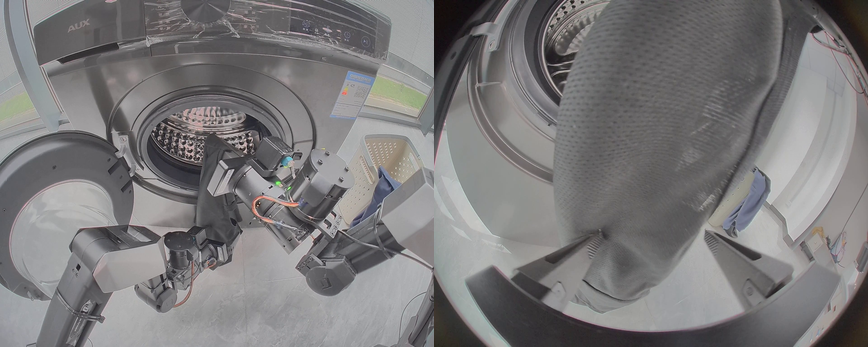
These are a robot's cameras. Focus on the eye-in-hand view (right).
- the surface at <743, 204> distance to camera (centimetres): 42.4
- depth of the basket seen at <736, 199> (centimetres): 46.5
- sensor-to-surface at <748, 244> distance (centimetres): 53.7
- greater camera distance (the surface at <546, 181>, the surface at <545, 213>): surface at <545, 213>
